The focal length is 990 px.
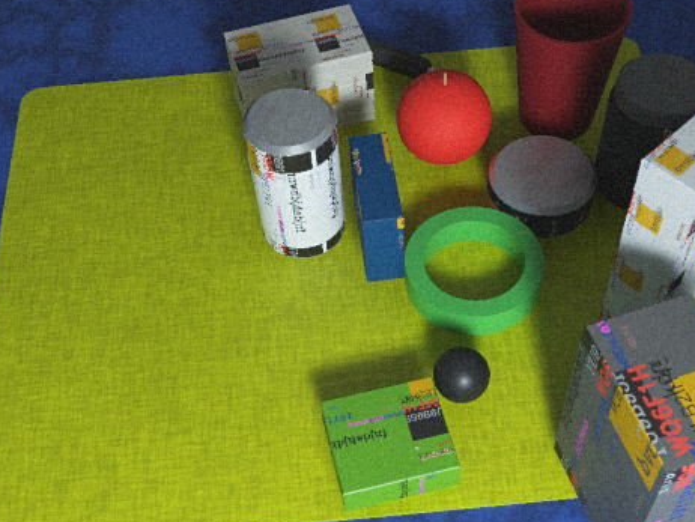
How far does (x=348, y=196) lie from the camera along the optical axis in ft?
2.685

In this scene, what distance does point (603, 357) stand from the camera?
53.4cm

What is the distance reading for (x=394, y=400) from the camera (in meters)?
0.665

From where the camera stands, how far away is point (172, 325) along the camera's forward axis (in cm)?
74.8

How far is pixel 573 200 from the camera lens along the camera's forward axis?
0.756 m

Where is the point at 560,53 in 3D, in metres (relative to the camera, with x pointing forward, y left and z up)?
(0.756, -0.161, 0.156)

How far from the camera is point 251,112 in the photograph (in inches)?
27.90

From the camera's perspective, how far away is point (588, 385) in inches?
22.29

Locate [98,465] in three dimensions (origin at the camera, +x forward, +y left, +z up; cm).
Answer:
(67.8, 17.2, -14.1)

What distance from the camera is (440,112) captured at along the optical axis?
2.558ft

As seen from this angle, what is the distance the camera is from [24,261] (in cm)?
79.5
